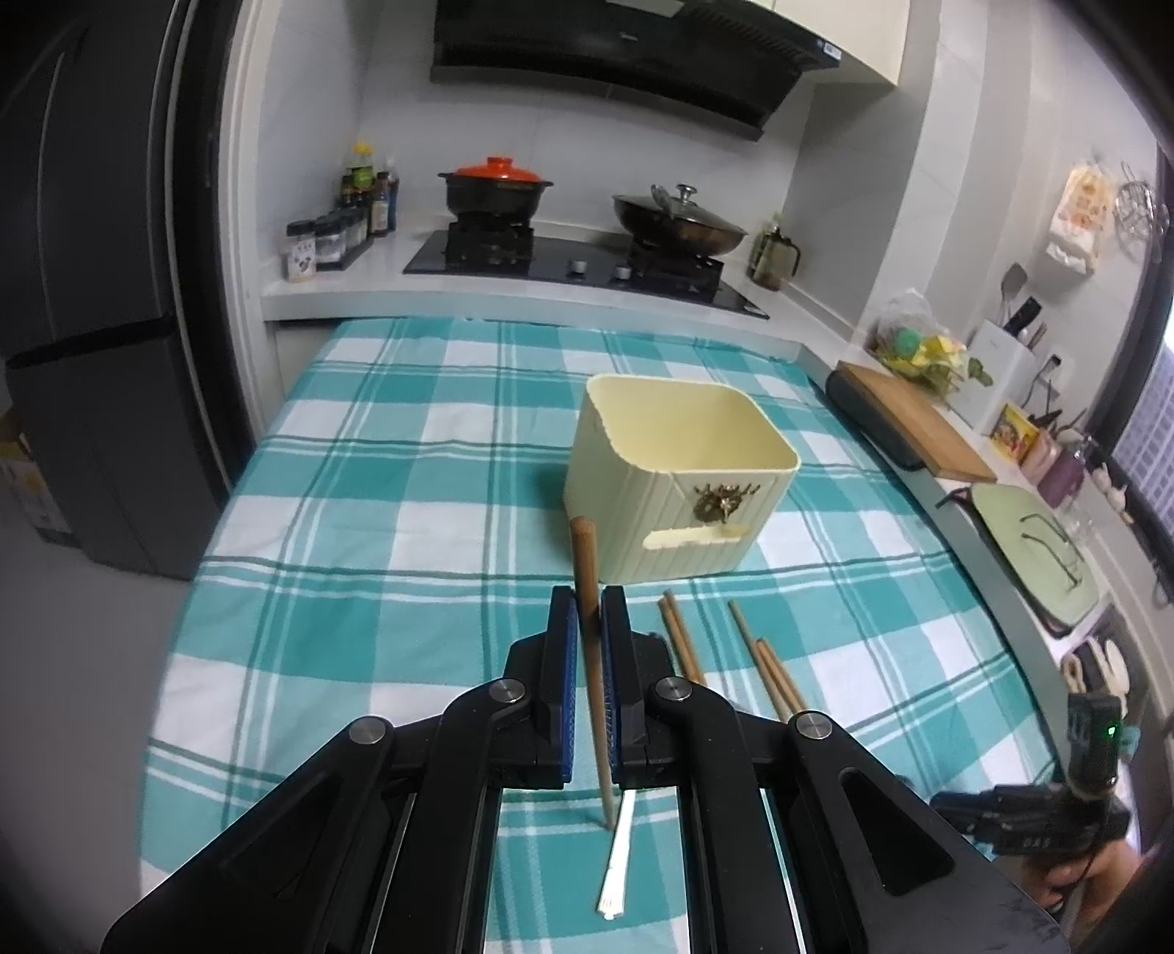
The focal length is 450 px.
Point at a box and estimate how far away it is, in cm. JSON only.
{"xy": [679, 472], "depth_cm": 28.9}
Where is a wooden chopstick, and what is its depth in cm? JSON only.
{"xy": [772, 690], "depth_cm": 30.6}
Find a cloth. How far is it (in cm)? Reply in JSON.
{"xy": [393, 538], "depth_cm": 35.4}
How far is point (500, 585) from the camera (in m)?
0.34
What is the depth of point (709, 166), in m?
1.02
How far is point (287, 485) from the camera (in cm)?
36.8
